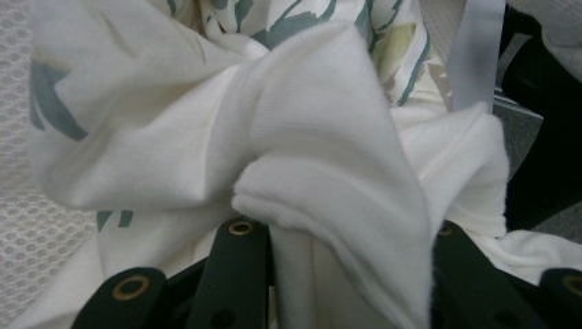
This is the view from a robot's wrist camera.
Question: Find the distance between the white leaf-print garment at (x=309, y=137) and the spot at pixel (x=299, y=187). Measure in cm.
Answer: 1.2 centimeters.

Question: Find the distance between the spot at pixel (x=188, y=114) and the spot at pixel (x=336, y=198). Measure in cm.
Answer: 5.0 centimeters.

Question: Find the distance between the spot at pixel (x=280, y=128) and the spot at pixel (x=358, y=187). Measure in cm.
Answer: 2.3 centimeters.

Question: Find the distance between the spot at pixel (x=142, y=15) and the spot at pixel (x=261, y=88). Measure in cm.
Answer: 4.4 centimeters.

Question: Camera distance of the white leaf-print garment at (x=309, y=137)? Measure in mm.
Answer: 71 millimeters.

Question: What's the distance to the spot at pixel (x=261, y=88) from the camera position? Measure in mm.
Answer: 76 millimeters.

